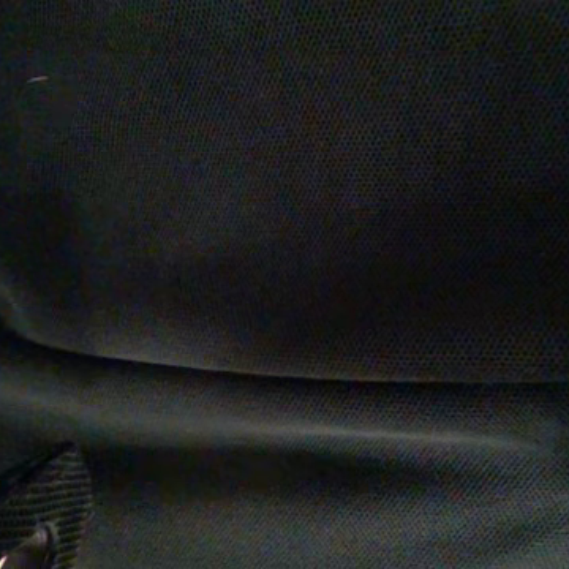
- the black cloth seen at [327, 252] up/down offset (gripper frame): up: 34 millimetres
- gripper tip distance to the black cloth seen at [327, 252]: 41 millimetres
